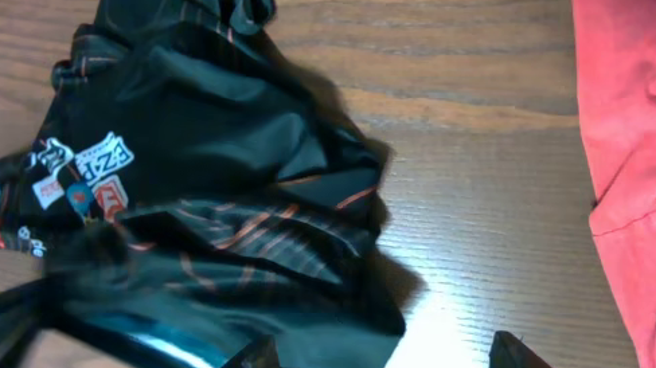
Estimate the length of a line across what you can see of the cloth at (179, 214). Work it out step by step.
Real span ≈ 20.2 cm
Edges: (36, 299), (334, 124)
Span in pixels = √((334 − 36)² + (299 − 124)²) = 346 px
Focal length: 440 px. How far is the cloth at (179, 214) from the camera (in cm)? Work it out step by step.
Distance = focal length × real span / span in pixels = 440 × 20.2 / 346 = 25.7 cm
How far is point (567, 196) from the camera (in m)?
0.259
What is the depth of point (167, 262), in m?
0.260
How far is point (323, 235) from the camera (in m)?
0.266
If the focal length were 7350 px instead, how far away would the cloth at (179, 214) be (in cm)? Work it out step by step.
Distance = focal length × real span / span in pixels = 7350 × 20.2 / 346 = 429.1 cm
